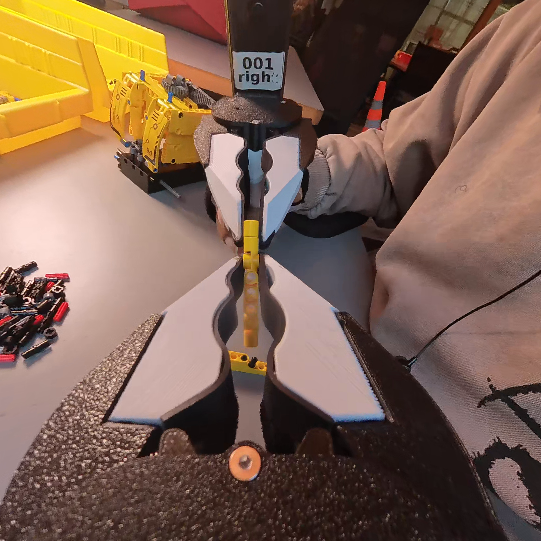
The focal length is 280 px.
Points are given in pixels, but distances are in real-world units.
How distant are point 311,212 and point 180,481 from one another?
0.35 meters

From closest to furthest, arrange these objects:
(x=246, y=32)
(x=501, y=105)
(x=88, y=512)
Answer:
(x=88, y=512) → (x=246, y=32) → (x=501, y=105)

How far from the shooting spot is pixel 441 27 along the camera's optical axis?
5173 millimetres

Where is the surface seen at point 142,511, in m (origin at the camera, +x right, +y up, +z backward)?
(-0.022, -0.040, -0.041)

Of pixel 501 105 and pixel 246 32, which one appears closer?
pixel 246 32

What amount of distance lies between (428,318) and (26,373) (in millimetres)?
298

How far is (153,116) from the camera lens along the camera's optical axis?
0.29m

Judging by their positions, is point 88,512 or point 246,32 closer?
point 88,512

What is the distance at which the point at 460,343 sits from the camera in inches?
8.20

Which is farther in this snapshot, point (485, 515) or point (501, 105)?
point (501, 105)

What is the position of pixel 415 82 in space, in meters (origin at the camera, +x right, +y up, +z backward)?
(1.425, 1.866, -3.022)

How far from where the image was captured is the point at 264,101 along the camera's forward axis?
240 mm

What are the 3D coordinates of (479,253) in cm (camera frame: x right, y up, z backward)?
(15.3, 1.1, -21.8)

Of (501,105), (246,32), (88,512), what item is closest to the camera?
(88,512)

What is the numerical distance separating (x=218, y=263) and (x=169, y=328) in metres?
0.21

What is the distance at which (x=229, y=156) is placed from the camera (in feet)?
0.63

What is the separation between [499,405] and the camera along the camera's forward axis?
0.18 meters

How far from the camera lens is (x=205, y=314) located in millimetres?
93

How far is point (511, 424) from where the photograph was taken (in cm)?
17.1

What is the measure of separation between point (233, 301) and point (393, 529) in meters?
0.07

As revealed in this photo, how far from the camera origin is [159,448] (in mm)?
56

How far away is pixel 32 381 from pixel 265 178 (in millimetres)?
199

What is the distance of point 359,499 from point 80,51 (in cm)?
51.8
